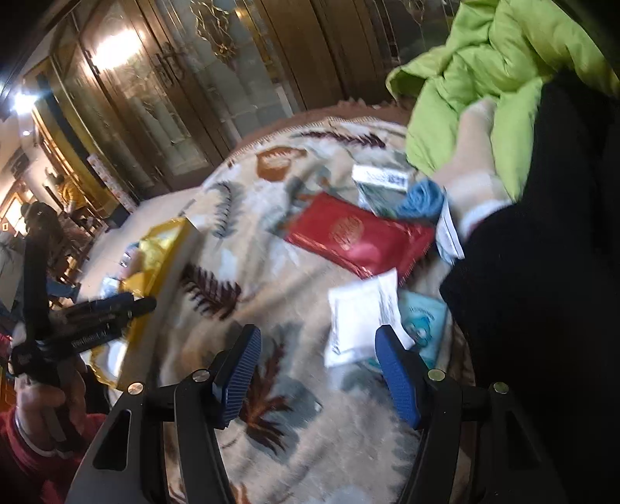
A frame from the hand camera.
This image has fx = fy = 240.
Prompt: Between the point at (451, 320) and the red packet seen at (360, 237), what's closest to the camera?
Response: The point at (451, 320)

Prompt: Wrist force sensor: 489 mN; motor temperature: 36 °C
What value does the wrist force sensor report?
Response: The wrist force sensor reports 489 mN.

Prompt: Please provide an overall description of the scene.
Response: The view shows several packets and a few other small items resting on a surface covered with a leaf-patterned fabric. Dark gripper fingers with blue pads extend in from the bottom edge, and a hand holds another dark device at the left. Wooden doors with decorative glass panels stand in the background.

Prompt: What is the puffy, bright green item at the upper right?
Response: It appears to be a padded jacket or a quilt.

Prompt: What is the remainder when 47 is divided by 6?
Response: The remainder is 5.

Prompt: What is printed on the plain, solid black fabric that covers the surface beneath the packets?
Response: The fabric is not plain black; it is pale with a leaf pattern.

